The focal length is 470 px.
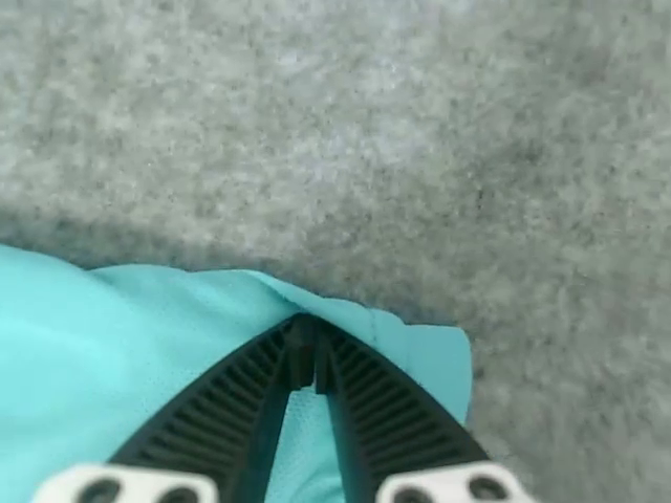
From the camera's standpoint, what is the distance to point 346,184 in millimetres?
122

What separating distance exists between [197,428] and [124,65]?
8.8 cm

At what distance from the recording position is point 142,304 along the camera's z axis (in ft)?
0.365

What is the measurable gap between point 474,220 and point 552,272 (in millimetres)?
26

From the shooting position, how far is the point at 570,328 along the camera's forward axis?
0.129 meters

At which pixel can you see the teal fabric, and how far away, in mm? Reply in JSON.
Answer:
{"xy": [127, 335], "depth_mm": 111}

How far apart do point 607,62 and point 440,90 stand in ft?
0.142

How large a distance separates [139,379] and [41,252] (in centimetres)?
4.3

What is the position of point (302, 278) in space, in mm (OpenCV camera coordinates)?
(-11, 7, 124)

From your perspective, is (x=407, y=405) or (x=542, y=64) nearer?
(x=407, y=405)

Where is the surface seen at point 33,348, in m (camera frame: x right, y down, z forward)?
(-0.072, 0.022, 0.109)

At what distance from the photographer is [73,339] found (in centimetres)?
11.0

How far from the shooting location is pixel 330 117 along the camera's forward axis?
120 millimetres

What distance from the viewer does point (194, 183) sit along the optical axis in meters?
0.121

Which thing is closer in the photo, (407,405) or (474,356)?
(407,405)

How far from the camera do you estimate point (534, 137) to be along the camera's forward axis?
122 mm

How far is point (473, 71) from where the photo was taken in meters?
0.119
